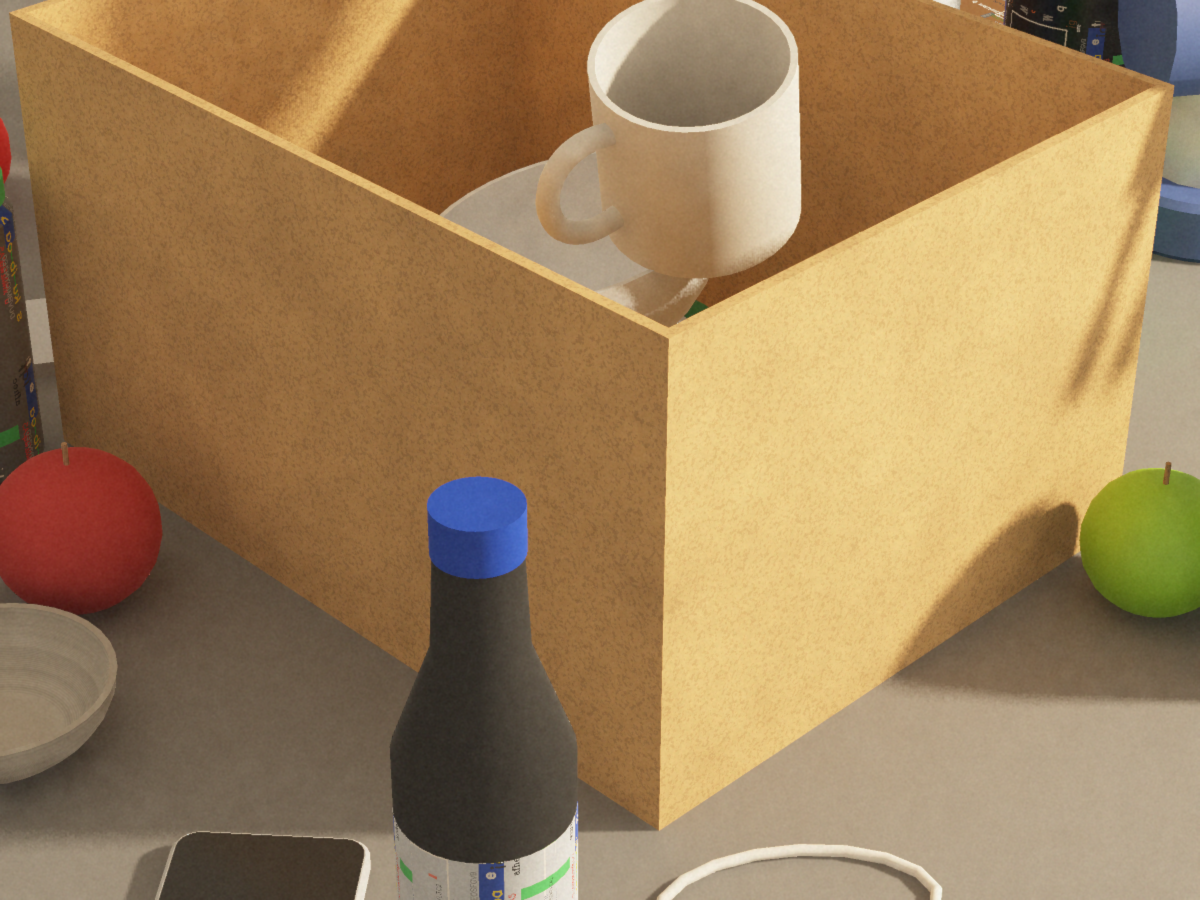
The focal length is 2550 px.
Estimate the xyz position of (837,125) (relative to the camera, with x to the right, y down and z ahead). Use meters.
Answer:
(0.111, -0.152, 1.193)

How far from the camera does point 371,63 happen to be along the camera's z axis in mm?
1273

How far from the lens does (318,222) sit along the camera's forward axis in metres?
1.00

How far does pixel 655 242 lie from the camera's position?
1.06 meters

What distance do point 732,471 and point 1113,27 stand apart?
1.983 ft

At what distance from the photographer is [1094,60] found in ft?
3.52

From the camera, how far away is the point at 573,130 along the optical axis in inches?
52.46

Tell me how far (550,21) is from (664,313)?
0.27 metres

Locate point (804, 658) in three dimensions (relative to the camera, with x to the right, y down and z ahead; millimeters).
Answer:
(82, 83, 1019)

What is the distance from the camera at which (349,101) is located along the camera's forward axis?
4.173ft

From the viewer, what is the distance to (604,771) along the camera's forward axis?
1003 millimetres

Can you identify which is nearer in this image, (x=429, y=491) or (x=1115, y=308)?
(x=429, y=491)

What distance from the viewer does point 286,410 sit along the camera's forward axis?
1.07m

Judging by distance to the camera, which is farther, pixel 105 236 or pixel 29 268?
pixel 29 268

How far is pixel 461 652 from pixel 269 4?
524mm

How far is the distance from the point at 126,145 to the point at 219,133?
7.4 cm

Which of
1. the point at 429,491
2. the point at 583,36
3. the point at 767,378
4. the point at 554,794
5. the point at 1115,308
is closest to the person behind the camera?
the point at 554,794
